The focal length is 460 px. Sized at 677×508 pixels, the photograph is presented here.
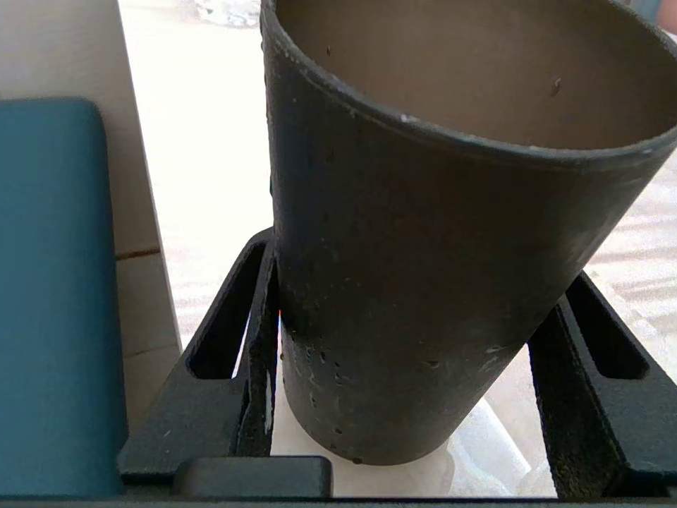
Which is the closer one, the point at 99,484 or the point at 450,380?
the point at 450,380

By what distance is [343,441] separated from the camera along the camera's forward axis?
0.152 m

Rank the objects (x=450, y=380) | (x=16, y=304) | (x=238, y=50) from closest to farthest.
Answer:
1. (x=450, y=380)
2. (x=238, y=50)
3. (x=16, y=304)

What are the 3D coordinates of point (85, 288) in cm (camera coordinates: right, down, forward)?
(-30.3, 4.2, 55.5)

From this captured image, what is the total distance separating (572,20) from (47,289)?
0.605 m

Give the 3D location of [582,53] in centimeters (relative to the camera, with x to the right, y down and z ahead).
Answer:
(6.3, -5.2, 11.6)

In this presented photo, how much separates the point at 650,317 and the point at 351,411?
0.503ft

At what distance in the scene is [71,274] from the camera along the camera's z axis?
570 mm

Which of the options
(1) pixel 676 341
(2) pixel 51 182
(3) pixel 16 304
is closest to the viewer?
(1) pixel 676 341

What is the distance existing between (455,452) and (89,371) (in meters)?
0.446

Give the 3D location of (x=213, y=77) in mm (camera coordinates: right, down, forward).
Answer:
(-92, -131, 342)

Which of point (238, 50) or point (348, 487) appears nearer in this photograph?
point (348, 487)

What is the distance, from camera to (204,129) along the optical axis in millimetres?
285

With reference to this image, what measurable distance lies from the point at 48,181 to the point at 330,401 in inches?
28.94

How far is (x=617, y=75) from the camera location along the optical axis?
10.9 cm

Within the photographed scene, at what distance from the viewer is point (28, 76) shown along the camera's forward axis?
0.842 metres

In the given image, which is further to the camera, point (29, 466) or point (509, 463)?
point (29, 466)

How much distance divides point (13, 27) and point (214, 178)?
0.798m

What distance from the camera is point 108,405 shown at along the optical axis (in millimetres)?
457

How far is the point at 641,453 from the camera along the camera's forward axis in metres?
0.083

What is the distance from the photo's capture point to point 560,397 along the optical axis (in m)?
0.109

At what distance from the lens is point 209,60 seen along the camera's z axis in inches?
14.43

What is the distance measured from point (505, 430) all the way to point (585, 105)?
4.14 inches
